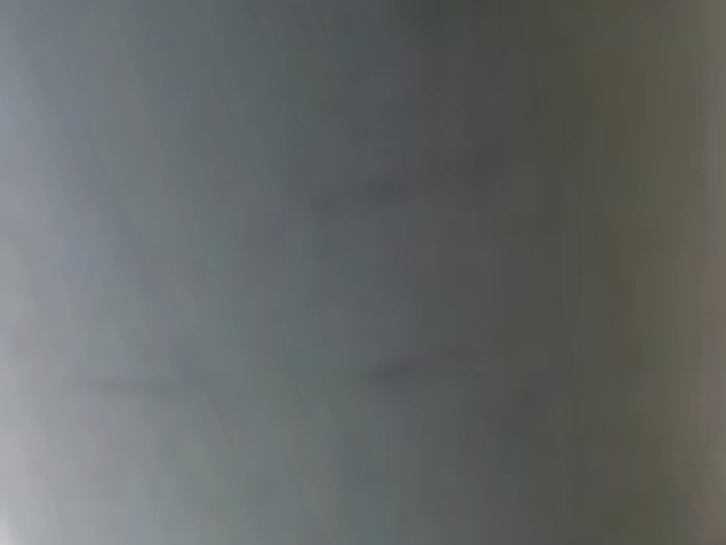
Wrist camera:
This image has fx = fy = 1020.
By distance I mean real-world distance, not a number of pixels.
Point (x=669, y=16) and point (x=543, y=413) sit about 2.1 cm from each other.
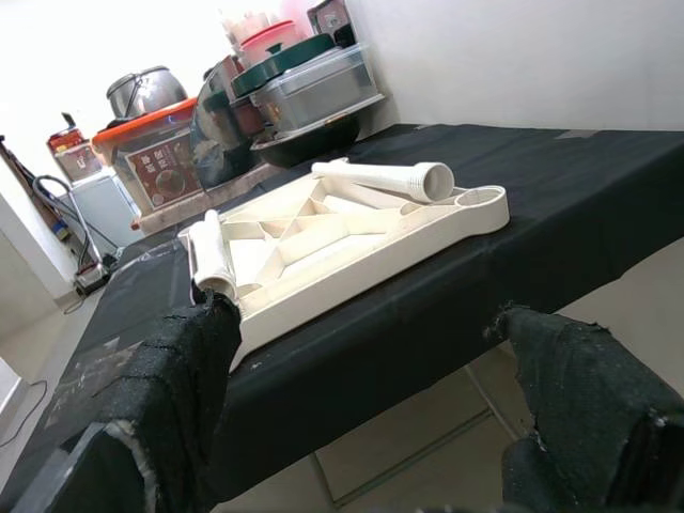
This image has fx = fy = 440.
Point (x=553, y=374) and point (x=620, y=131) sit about 67.2 cm from each other.
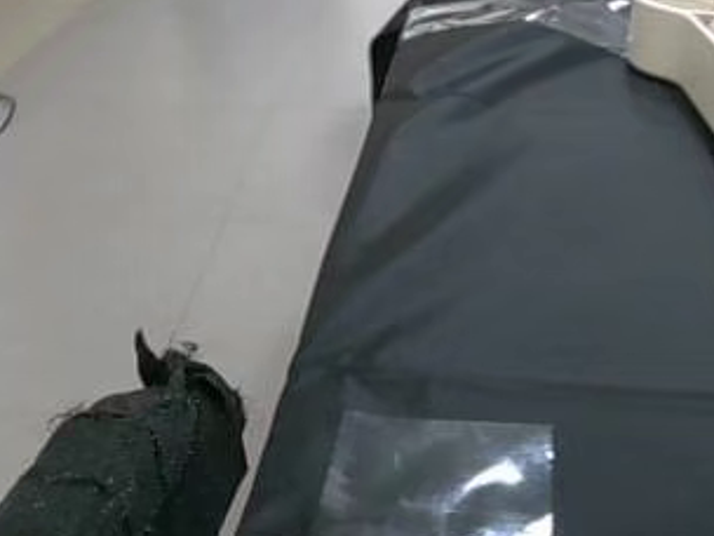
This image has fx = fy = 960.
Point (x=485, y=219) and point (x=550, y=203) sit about 2.9 cm from each other.
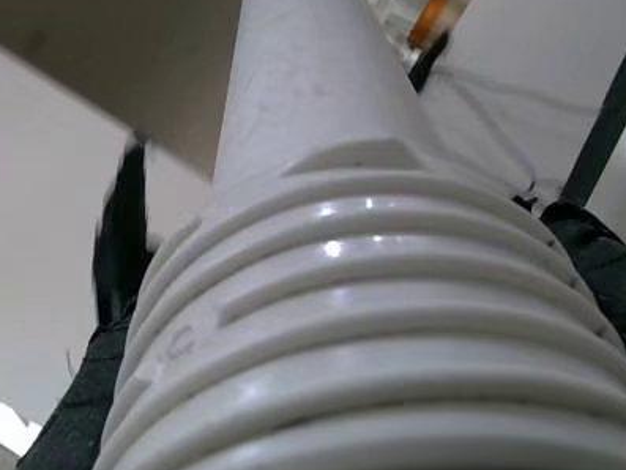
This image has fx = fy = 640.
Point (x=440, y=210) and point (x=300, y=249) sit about 1.6 cm from each other.
